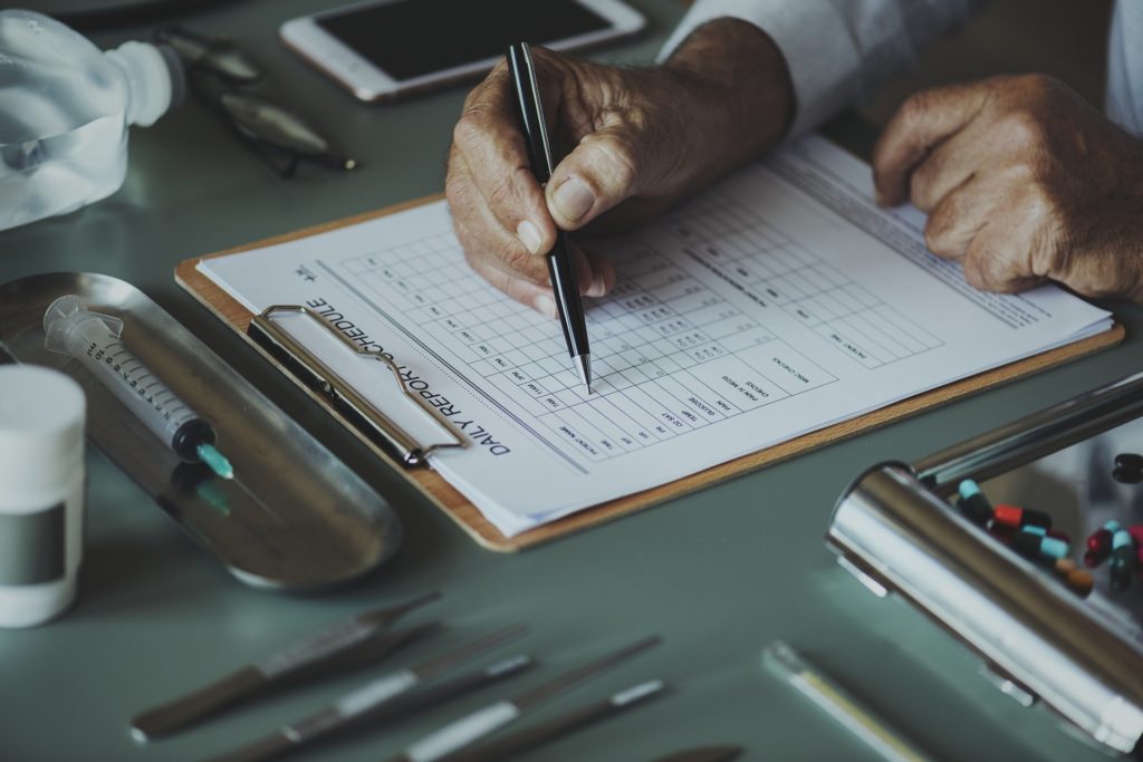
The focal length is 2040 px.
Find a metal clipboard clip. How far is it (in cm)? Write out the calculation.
Position in the image: (345, 391)
Edges: (256, 316), (462, 445)
Apparent span = sqrt((462 - 256)**2 + (445 - 316)**2) = 243 px
Real span ~ 9.1 cm
Depth = focal length * real span / apparent span = 2040 * 9.1 / 243 = 76.4 cm
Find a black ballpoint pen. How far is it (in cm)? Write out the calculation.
Position in the image: (544, 173)
Edges: (517, 42), (588, 392)
Apparent span = sqrt((588 - 517)**2 + (392 - 42)**2) = 357 px
Real span ~ 14.5 cm
Depth = focal length * real span / apparent span = 2040 * 14.5 / 357 = 82.9 cm
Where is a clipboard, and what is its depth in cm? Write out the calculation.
Position in the image: (607, 510)
Edges: (175, 277), (1122, 338)
Apparent span = sqrt((1122 - 175)**2 + (338 - 277)**2) = 949 px
Real span ~ 35.5 cm
Depth = focal length * real span / apparent span = 2040 * 35.5 / 949 = 76.3 cm
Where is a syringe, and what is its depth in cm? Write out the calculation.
Position in the image: (131, 379)
Edges: (53, 304), (231, 478)
Apparent span = sqrt((231 - 53)**2 + (478 - 304)**2) = 249 px
Real span ~ 9.1 cm
Depth = focal length * real span / apparent span = 2040 * 9.1 / 249 = 74.6 cm
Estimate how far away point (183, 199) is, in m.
0.893
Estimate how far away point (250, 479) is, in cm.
72.1
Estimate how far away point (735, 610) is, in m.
0.700
